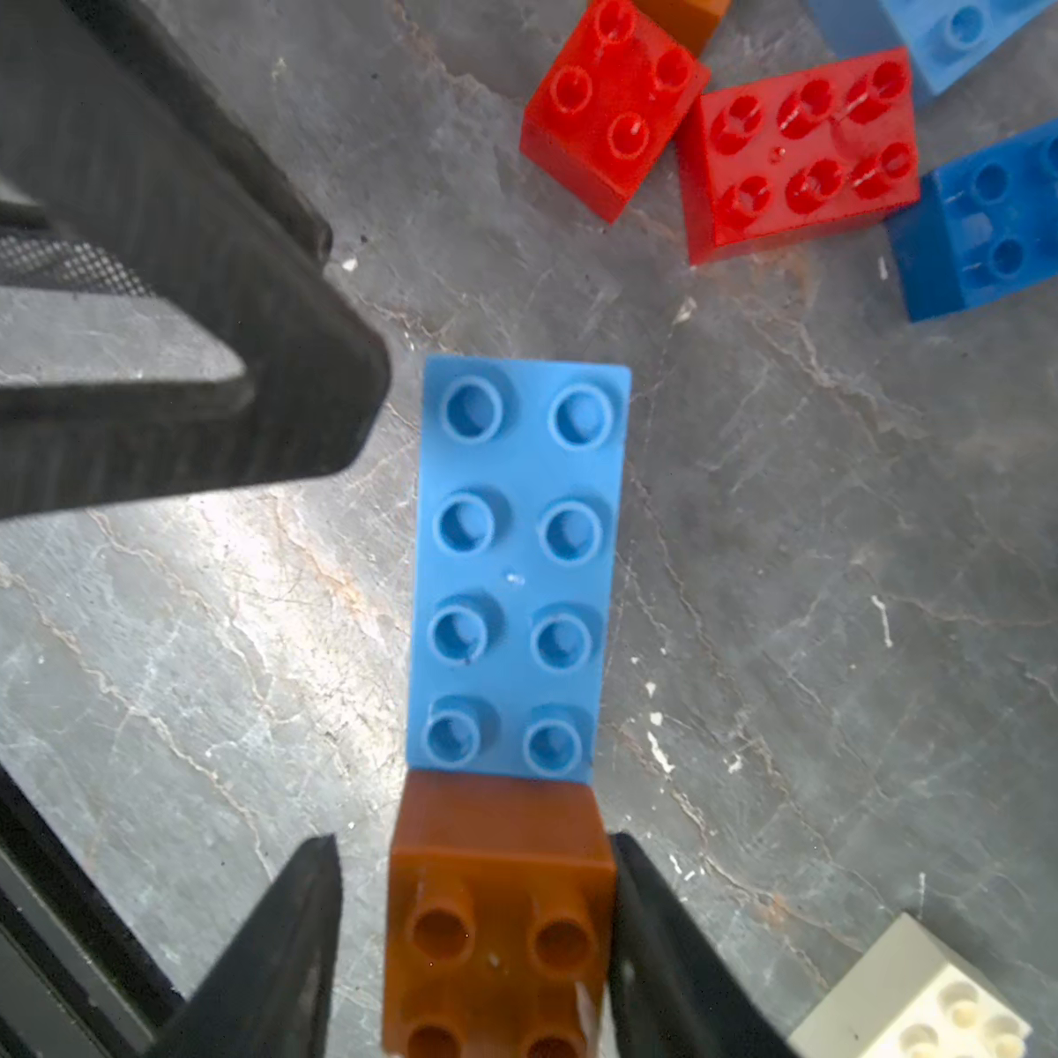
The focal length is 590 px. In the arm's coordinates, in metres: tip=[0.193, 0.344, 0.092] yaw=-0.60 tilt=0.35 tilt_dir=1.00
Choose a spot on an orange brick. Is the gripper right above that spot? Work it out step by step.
Orange brick: at (502, 872)
Going straight down, the gripper lands at: (470, 866)
Offset right in the picture ≈ 0.004 m
Offset up in the picture ≈ 0.010 m
Picture right, in the arm's axes = (cos(yaw), sin(yaw)) = (cos(-0.60), sin(-0.60)) = (0.825, -0.565)
Picture up, in the arm's axes = (-sin(yaw), cos(yaw)) = (0.565, 0.825)
Move = offset right × picture right + offset up × picture up = 0.004 × (0.825, -0.565) + 0.010 × (0.565, 0.825) = (0.009, 0.006) m
Goal = tip + move = (0.193, 0.344) + (0.009, 0.006) = (0.202, 0.350) m
Distance to move = √(0.009² + 0.006²) = 0.011 m
Lined up (within 0.02 m)? 0.011 < 0.02, so yes
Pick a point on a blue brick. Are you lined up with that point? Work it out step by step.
Blue brick: at (520, 457)
Going straight down, the gripper lands at: (470, 866)
Offset right in the picture ≈ 0.007 m
Offset up in the picture ≈ 0.062 m
Picture right, in the arm's axes = (cos(yaw), sin(yaw)) = (cos(-0.60), sin(-0.60)) = (0.825, -0.565)
Picture up, in the arm's axes = (-sin(yaw), cos(yaw)) = (0.565, 0.825)
Move = offset right × picture right + offset up × picture up = 0.007 × (0.825, -0.565) + 0.062 × (0.565, 0.825) = (0.041, 0.047) m
Goal = tip + move = (0.193, 0.344) + (0.041, 0.047) = (0.234, 0.391) m
Distance to move = √(0.041² + 0.047²) = 0.062 m
Lined up (within 0.02 m)? 0.062 ≥ 0.02, so no
